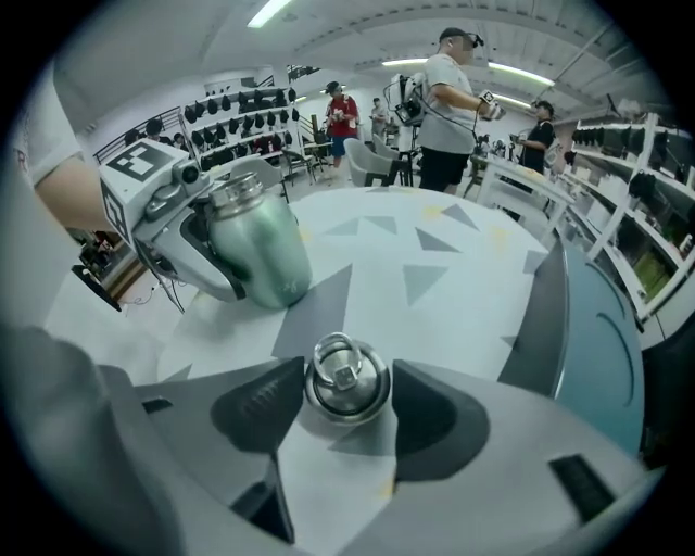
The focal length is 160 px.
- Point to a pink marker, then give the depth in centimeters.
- I can't see the pink marker here.
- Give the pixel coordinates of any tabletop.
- (x=434, y=288)
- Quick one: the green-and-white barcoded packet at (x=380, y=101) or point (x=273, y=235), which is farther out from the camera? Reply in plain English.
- I can't answer that: there isn't a green-and-white barcoded packet in the photo.
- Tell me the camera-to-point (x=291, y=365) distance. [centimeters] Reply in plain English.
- From the viewpoint of this photo, point (x=291, y=365) is 8.1 cm away.
